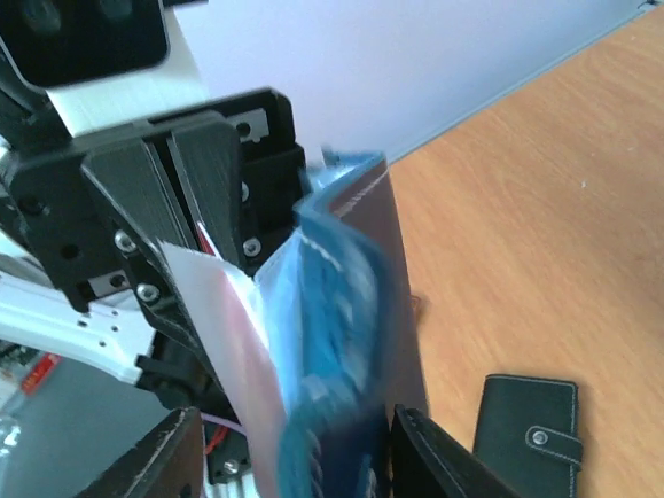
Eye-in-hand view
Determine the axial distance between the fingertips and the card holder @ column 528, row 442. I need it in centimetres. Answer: 19.0
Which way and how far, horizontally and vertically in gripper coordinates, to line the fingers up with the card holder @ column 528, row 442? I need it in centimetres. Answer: 18.3 to the right; 20.3 down
